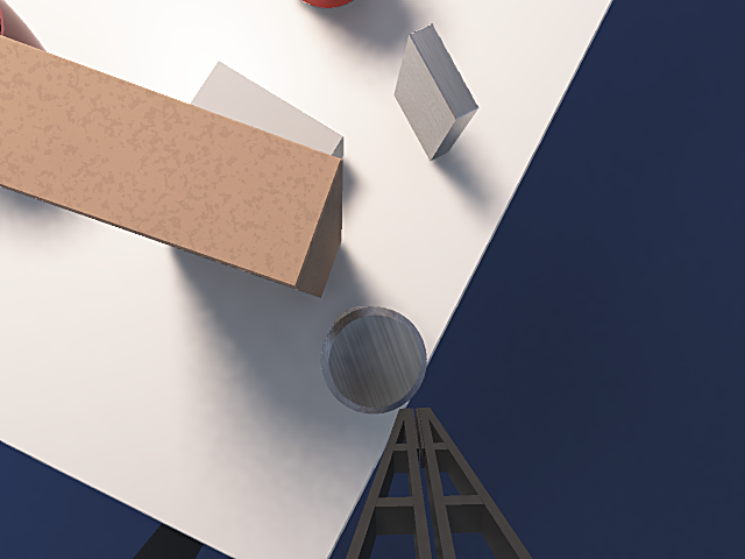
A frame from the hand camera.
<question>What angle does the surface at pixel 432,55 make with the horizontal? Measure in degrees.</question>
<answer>~0°</answer>
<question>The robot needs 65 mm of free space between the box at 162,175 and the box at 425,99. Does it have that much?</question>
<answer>yes</answer>
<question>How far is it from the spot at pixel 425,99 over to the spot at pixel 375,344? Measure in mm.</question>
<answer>~188 mm</answer>
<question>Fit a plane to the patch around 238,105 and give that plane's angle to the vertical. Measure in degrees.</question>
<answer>~90°</answer>
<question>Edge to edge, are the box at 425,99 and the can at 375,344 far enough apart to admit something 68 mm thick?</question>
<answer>yes</answer>
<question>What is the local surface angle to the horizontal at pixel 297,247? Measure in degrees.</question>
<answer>~0°</answer>
